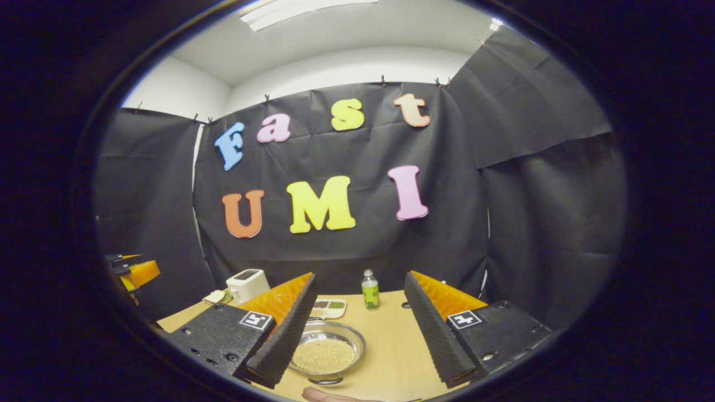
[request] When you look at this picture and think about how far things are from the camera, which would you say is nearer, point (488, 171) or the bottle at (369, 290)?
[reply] the bottle at (369, 290)
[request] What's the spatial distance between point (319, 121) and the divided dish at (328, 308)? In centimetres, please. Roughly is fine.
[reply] roughly 112 cm
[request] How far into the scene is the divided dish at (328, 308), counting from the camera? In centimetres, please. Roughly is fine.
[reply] roughly 63 cm
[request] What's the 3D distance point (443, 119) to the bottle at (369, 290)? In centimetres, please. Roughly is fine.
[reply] roughly 107 cm
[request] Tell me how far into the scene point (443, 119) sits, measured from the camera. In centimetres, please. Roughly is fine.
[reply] roughly 87 cm
